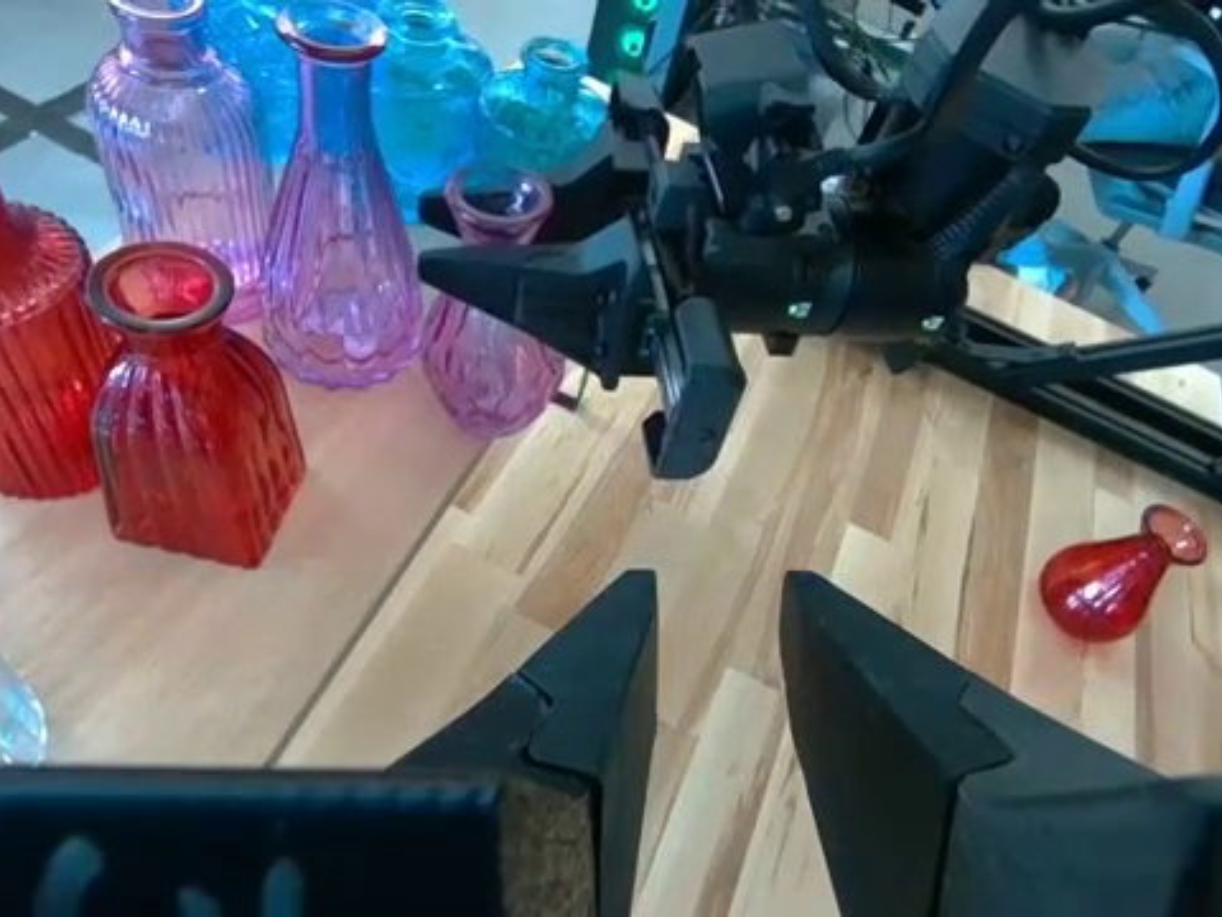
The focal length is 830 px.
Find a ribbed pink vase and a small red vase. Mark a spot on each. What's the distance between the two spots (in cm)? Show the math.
Ribbed pink vase: pixel (492, 368), depth: about 33.7 cm
Small red vase: pixel (1098, 576), depth: about 53.9 cm
Offset across the image: about 37.5 cm
Depth offset = 53.9 - 33.7 = 20.2 cm
Straight-line distance = sqrt(offset across the image^2 + depth offset^2) = sqrt(37.5^2 + 20.2^2) = 42.6 cm
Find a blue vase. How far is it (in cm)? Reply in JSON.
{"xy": [543, 113], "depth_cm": 36.7}
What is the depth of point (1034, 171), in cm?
27.5
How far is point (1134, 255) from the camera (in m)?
2.649
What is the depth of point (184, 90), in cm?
29.9
